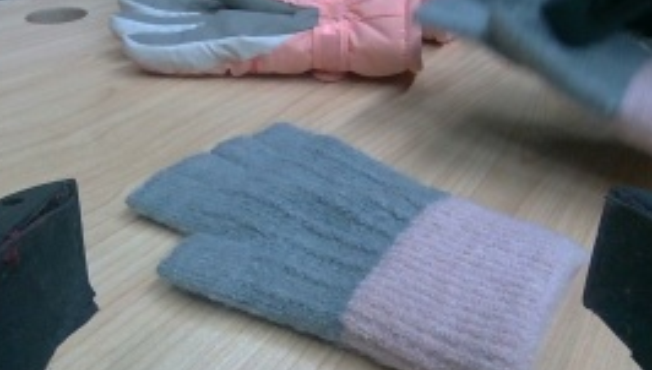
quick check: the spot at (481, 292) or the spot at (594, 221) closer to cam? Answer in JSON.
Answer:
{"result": "spot at (481, 292)"}
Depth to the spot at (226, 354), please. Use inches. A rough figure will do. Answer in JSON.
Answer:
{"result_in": 6}
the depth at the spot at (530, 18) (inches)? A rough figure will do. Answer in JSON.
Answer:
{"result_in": 9}
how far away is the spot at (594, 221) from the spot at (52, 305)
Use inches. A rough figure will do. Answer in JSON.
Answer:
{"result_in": 8}
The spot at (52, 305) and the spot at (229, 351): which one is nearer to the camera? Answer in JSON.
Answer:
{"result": "spot at (52, 305)"}
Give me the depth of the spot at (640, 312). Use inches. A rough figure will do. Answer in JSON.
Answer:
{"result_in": 3}
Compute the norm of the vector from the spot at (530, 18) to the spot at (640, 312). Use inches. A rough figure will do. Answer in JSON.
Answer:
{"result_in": 7}
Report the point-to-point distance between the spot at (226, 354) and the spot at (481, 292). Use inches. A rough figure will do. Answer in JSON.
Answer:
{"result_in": 3}
